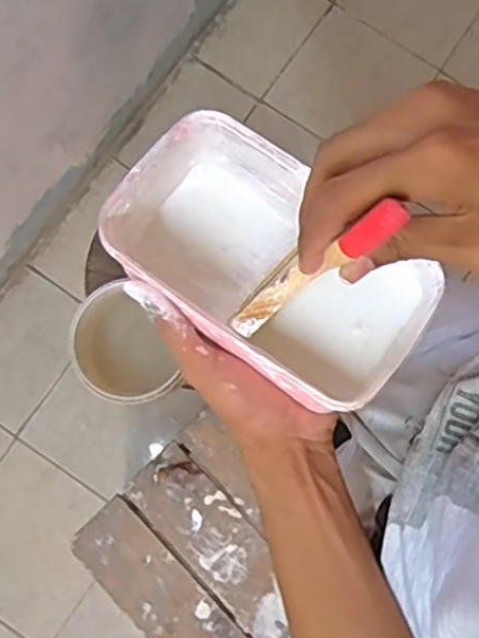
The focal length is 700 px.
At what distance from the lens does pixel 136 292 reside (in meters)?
0.429

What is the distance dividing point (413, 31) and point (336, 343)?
141.8 cm

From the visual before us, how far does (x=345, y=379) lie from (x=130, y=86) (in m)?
1.226

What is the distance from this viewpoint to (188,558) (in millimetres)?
973

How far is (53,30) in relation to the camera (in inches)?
43.70

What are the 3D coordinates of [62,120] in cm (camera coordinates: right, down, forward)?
(-33.4, -37.6, 131.9)

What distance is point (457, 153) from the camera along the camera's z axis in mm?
262

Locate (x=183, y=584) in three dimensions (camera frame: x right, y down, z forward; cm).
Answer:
(-7.4, 35.6, 97.1)

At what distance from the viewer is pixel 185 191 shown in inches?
18.61

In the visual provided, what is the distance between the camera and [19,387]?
1.548m

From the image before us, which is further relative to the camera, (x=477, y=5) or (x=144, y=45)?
(x=477, y=5)

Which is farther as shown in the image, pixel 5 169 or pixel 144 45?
pixel 144 45

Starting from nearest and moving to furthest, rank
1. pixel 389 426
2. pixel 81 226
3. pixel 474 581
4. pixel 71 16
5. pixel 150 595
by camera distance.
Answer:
pixel 474 581 < pixel 389 426 < pixel 150 595 < pixel 71 16 < pixel 81 226

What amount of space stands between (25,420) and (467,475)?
51.62 inches

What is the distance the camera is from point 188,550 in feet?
3.198

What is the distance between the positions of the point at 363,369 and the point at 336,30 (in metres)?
1.379

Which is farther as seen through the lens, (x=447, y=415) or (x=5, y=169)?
(x=5, y=169)

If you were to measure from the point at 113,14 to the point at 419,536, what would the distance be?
113.8 cm

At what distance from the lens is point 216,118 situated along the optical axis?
415mm

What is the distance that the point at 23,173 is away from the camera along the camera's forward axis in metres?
1.328

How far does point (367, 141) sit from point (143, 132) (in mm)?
1386

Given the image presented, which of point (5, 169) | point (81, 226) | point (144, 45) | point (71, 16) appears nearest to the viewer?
point (71, 16)

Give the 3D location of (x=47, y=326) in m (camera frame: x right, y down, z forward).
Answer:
(-0.422, 0.016, 1.563)
